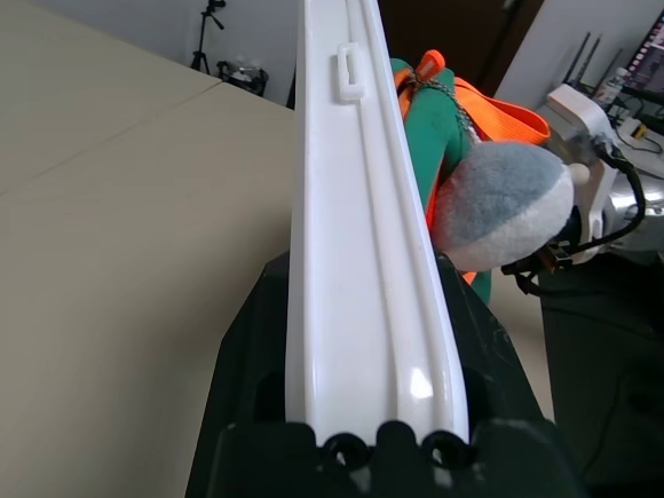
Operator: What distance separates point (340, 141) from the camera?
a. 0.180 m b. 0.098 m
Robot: b
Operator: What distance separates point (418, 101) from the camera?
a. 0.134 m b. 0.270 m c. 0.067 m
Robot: b
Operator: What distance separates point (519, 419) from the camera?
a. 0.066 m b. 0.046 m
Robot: a
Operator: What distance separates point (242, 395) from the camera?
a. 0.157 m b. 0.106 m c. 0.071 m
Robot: c
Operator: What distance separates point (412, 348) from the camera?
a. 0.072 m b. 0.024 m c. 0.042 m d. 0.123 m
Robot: a
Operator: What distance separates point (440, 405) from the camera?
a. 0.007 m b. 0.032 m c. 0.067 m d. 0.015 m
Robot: c
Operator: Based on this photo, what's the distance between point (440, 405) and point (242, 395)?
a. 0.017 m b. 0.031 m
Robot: b
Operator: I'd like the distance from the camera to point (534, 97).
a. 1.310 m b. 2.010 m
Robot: b
